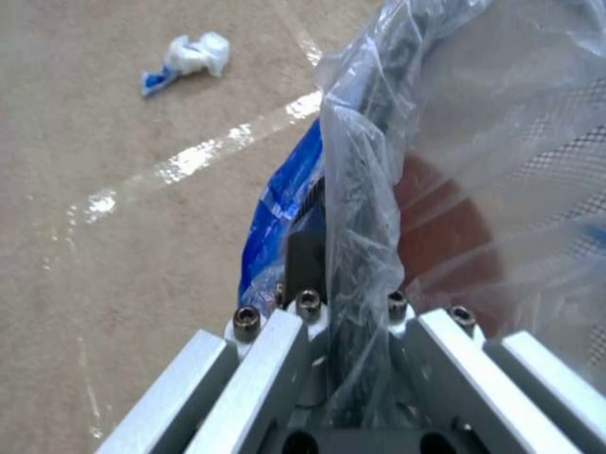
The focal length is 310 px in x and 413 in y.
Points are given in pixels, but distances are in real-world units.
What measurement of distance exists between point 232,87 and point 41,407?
0.522 meters

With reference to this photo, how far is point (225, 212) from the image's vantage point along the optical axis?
549mm

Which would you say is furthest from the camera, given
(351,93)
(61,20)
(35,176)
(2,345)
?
(61,20)

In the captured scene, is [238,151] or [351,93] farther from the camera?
[238,151]

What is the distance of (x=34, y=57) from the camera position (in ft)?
2.066

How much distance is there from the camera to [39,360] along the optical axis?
0.414 metres

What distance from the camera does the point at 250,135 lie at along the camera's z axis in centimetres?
62.7

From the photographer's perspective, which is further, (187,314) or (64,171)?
(64,171)

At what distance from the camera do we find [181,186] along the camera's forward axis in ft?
1.824

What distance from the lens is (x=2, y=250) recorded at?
1.547 ft

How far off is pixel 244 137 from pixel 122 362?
36.4 cm

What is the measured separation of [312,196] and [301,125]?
21.68 inches

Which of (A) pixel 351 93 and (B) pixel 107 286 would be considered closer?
(A) pixel 351 93

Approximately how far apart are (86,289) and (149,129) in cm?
25.3

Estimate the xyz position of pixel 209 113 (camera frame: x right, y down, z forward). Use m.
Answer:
(-0.195, -0.174, 0.634)

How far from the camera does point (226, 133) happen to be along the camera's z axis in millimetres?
620

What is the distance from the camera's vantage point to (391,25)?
108 mm

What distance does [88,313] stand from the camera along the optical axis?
449 mm

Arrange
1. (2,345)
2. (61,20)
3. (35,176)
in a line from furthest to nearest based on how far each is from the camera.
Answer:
(61,20)
(35,176)
(2,345)

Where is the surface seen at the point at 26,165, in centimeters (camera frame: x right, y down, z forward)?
(-48.5, -7.8, 53.3)

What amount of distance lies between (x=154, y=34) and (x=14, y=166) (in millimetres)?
347

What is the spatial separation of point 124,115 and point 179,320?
34.5cm

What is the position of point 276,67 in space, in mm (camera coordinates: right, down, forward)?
(-64, -276, 720)
